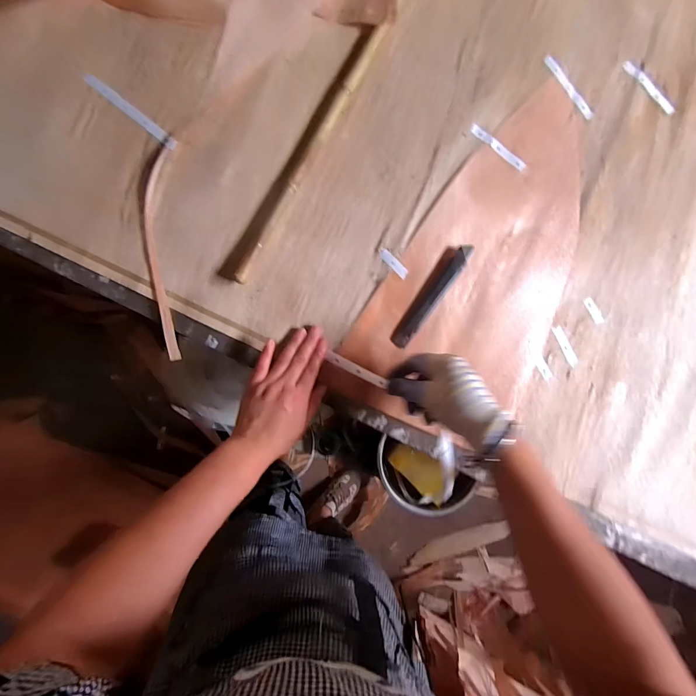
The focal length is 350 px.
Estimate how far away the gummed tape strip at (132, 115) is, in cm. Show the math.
Endpoints: (85, 75), (175, 147)
Actual size ≈ 14.6 cm
Size in pixels = √((175 − 85)² + (147 − 75)²) = 115 px
Distance from the camera = focal length × actual size ÷ size in pixels = 350 × 14.6 ÷ 115 = 44.4 cm
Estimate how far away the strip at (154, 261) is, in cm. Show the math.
Endpoints: (163, 143), (169, 360)
Actual size ≈ 27.1 cm
Size in pixels = √((169 − 163)² + (360 − 143)²) = 217 px
Distance from the camera = focal length × actual size ÷ size in pixels = 350 × 27.1 ÷ 217 = 43.7 cm
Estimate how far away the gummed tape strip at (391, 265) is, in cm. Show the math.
Endpoints: (379, 250), (406, 276)
Actual size ≈ 4.9 cm
Size in pixels = √((406 − 379)² + (276 − 250)²) = 37 px
Distance from the camera = focal length × actual size ÷ size in pixels = 350 × 4.9 ÷ 37 = 46.4 cm
